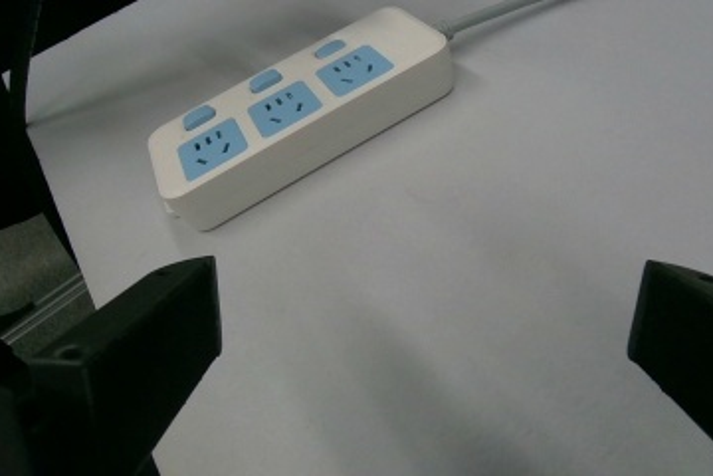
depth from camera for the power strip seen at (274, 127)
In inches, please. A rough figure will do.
8 in
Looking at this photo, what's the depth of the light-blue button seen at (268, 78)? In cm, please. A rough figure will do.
24 cm
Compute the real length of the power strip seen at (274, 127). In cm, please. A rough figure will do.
16 cm
